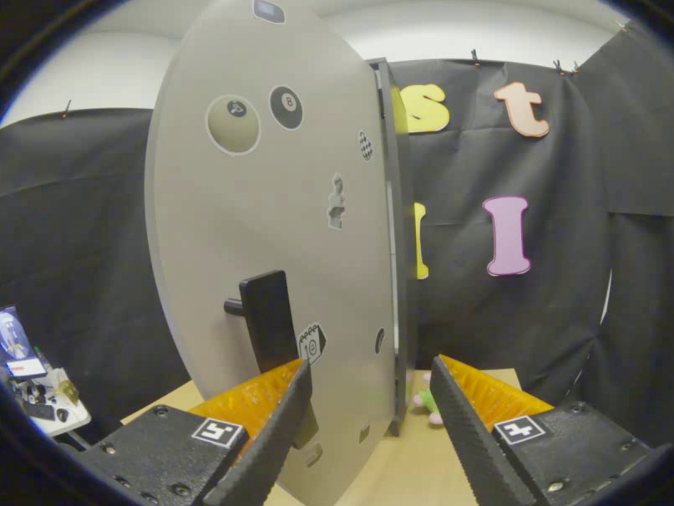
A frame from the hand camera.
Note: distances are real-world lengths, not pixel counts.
**How far would I have to move to get from pixel [236, 426] to pixel [478, 349] in a straight line?**
107.8 cm.

**Say the depth of pixel [478, 349].**
90.5 cm.

**Compute the norm of the vector from pixel [564, 168] to pixel [483, 347].**
84.1 cm.

**I need to know: is pixel [162, 321] nearer the camera than pixel [483, 347] is? Yes or no?**
No.

**Under 4.3 cm from the camera, pixel [216, 442]? Yes or no?**
No.

**30 cm — is pixel [564, 168] closer than that to the camera? Yes or no?**
No.

